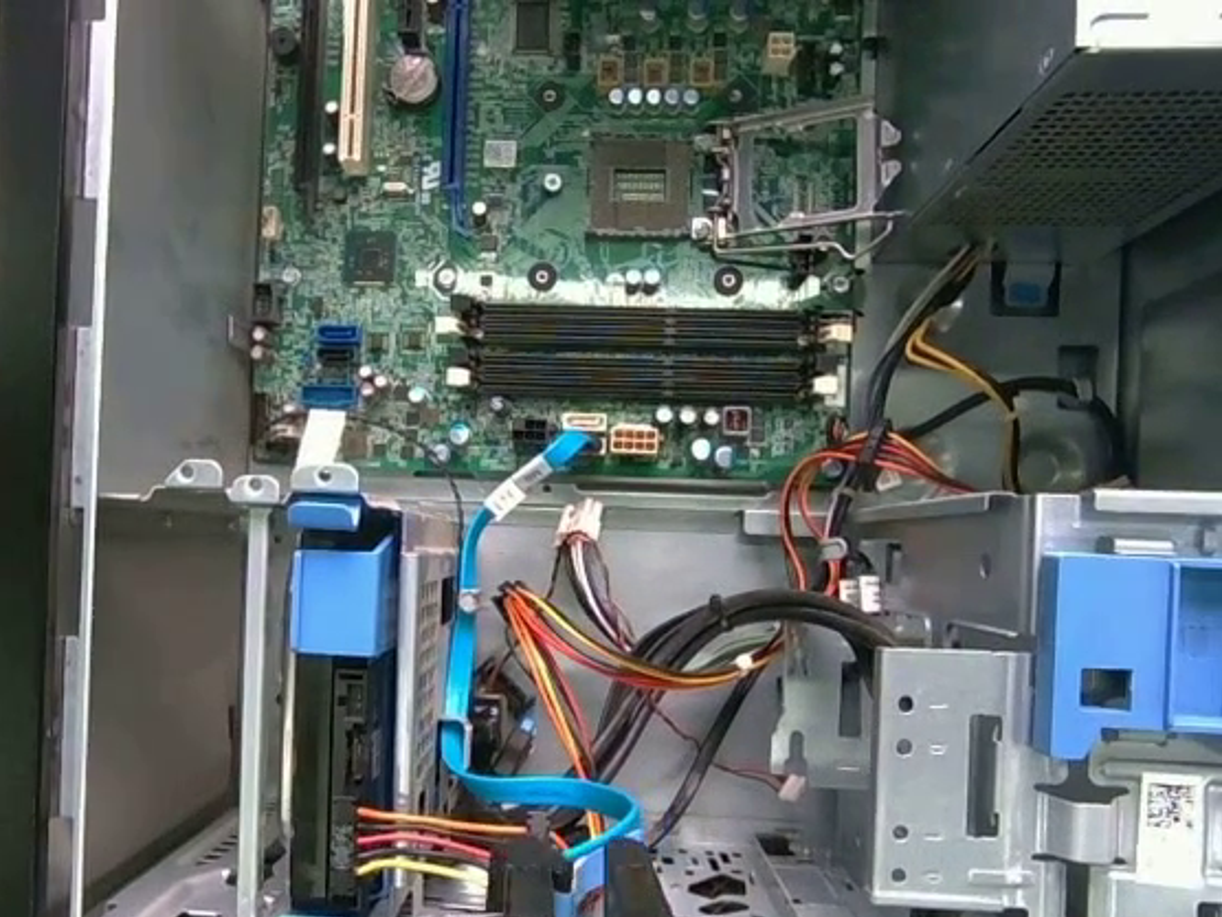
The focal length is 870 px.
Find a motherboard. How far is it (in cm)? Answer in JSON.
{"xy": [552, 214], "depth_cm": 35.3}
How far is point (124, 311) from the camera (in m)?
0.270
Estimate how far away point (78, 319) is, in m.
0.212
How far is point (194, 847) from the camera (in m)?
0.281
